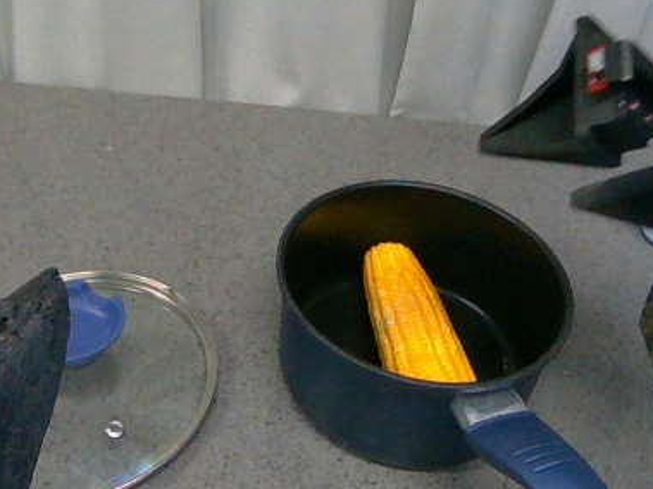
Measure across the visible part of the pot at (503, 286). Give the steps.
Actual span ≈ 14.5 cm
Edges: (439, 468), (547, 249)
Span in pixels = √((547 − 439)² + (468 − 249)²) = 244 px
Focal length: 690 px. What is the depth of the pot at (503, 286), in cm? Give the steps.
Depth = focal length × actual span / span in pixels = 690 × 14.5 / 244 = 41.0 cm
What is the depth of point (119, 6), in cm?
67.8
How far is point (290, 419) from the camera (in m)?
0.407
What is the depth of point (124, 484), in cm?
35.9
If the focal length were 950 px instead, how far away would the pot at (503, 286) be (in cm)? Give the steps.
Depth = focal length × actual span / span in pixels = 950 × 14.5 / 244 = 56.5 cm
